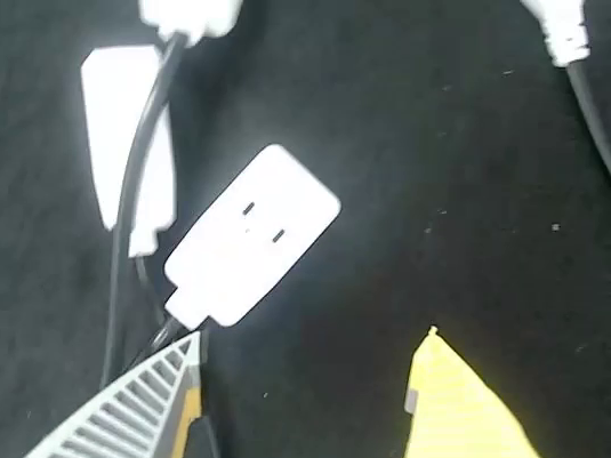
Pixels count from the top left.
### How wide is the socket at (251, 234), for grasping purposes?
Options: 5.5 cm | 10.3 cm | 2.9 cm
2.9 cm

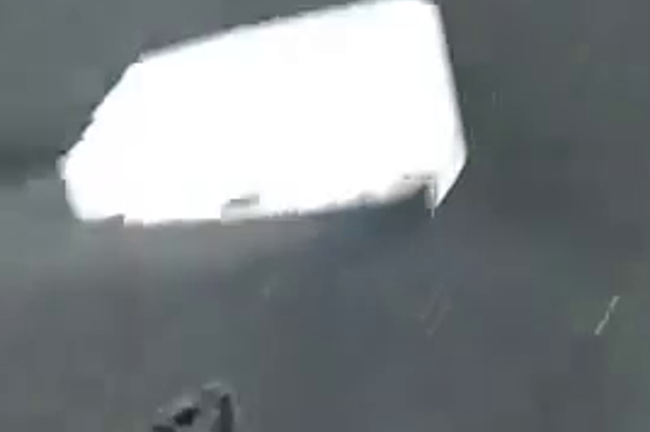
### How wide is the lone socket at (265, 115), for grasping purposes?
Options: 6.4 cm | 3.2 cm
3.2 cm

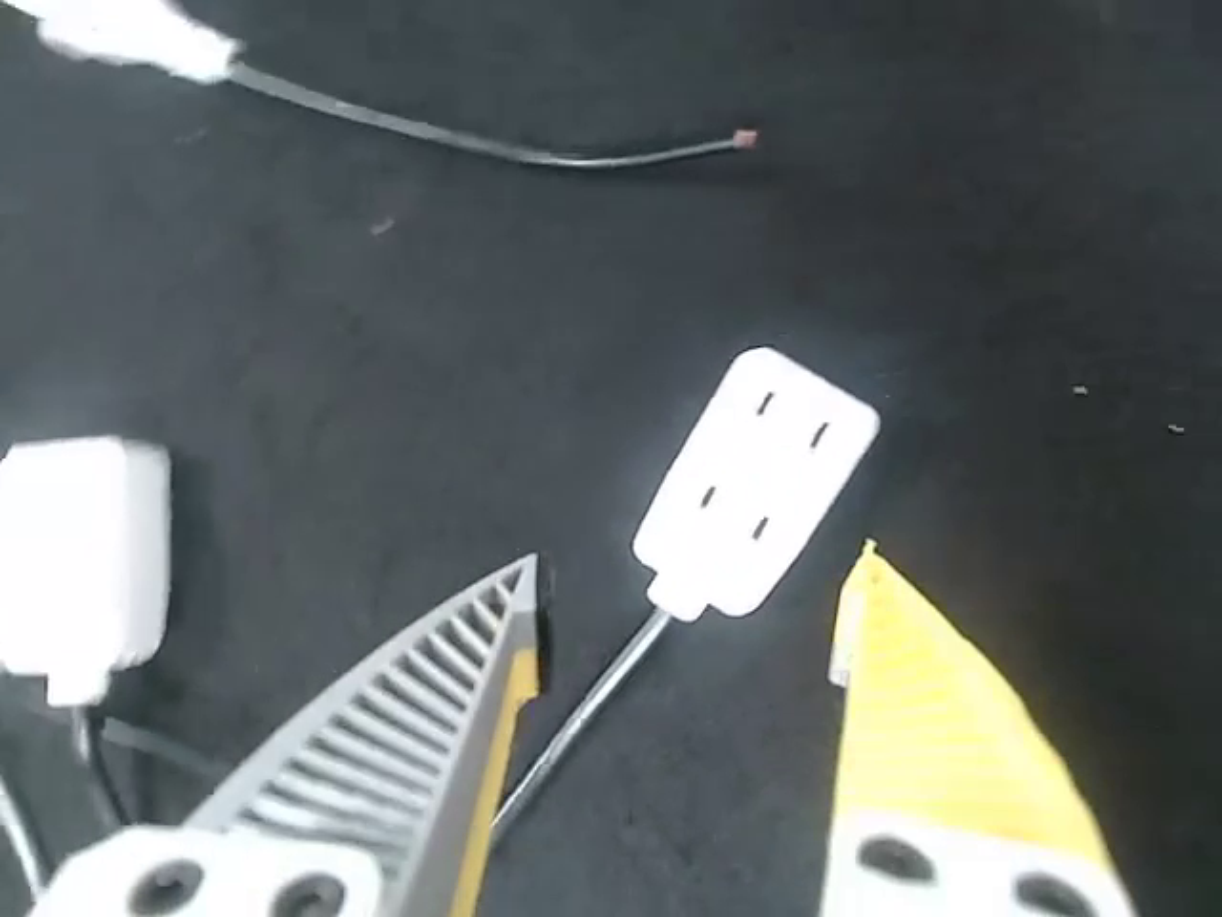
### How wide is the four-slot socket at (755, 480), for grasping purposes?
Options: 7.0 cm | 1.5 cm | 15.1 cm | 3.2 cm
3.2 cm

